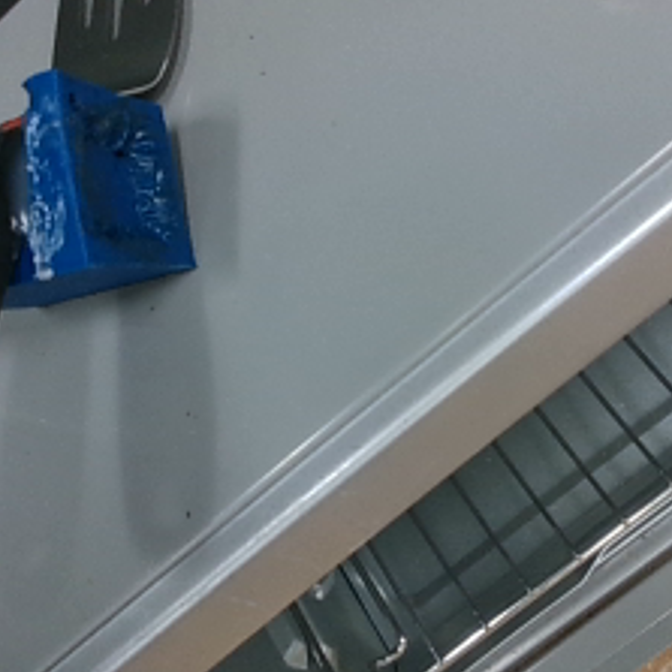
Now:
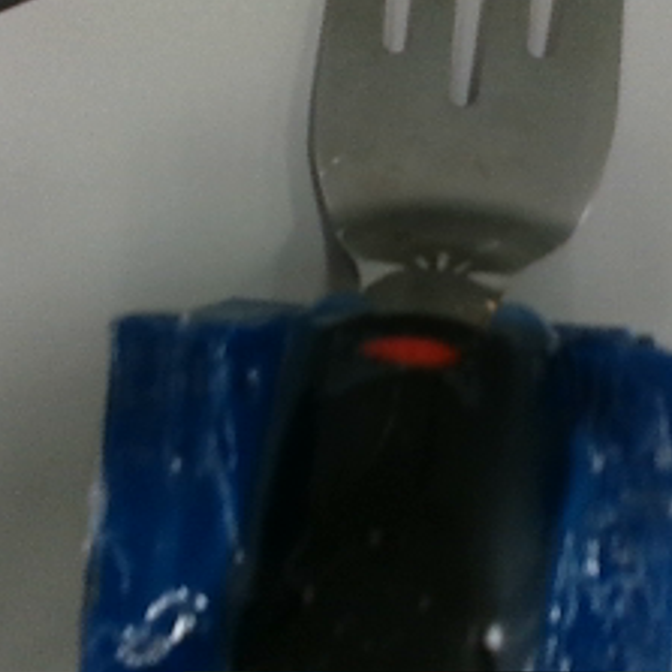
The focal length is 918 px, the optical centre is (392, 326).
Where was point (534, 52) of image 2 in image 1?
[145, 3]
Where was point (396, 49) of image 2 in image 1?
[87, 25]
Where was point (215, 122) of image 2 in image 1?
[20, 94]
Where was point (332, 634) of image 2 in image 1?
out of view
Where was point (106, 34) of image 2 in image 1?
out of view
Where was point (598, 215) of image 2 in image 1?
[183, 68]
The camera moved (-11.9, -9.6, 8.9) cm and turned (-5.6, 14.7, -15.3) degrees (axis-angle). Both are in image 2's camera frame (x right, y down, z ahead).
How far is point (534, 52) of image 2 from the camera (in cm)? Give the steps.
In image 1: (145, 3)
Lens distortion: small
Corrected for the turn = (145, 3) rotated by (5.6, -14.7, 15.3) degrees = (-22, -237)
Disparity in x = -22 - 534 = -556 px
Pixels from centre = -22 - 392 = -414 px
Depth = (focal length * move right - pixels from centre * move ahead) / disparity = (918 * (-11.9) - (-414) * 8.9) / (-556) = (-10924.2 - (-3684.6)) / (-556) = -7239.6 / (-556) = 13.0 cm
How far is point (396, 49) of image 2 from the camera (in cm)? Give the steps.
In image 1: (87, 25)
Lens distortion: small
Corrected for the turn = (87, 25) rotated by (5.6, -14.7, 15.3) degrees = (-99, -239)
Disparity in x = -99 - 396 = -495 px
Pixels from centre = -99 - 392 = -491 px
Depth = (focal length * move right - pixels from centre * move ahead) / disparity = (918 * (-11.9) - (-491) * 8.9) / (-495) = (-10924.2 - (-4369.9)) / (-495) = -6554.3 / (-495) = 13.2 cm
